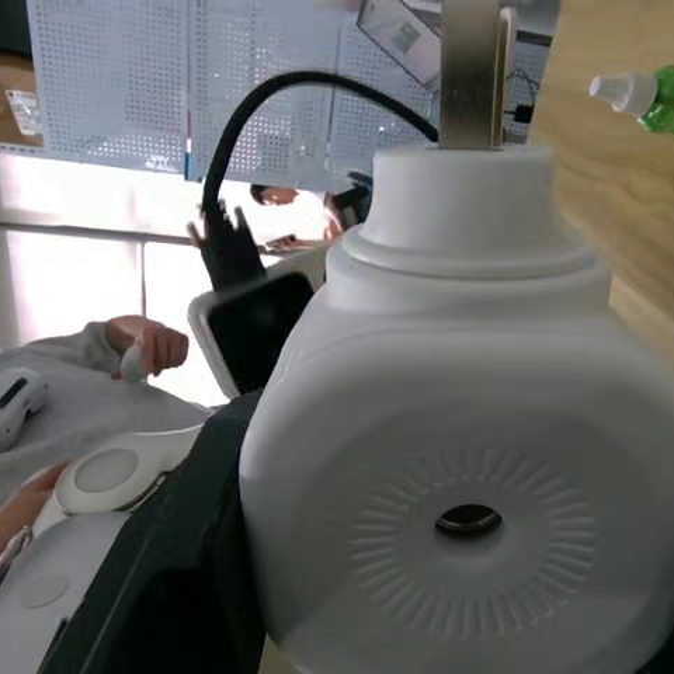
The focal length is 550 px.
From which side should air be blown at the white ribbed cap near (629,91) to move it away from the photo's middle, left or right?
=> left
Starting from the centre of the picture, which direction leads toward the white ribbed cap near (629,91), right or left?
=> right
